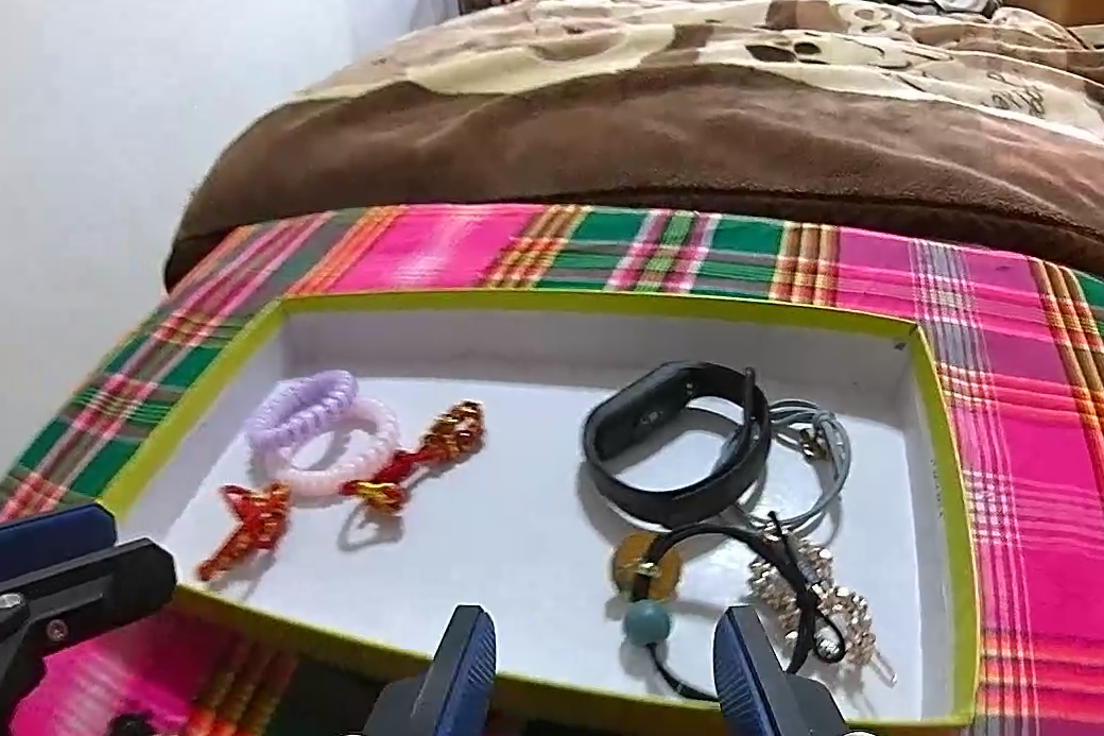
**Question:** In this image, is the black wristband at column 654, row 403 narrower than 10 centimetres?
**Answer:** Yes.

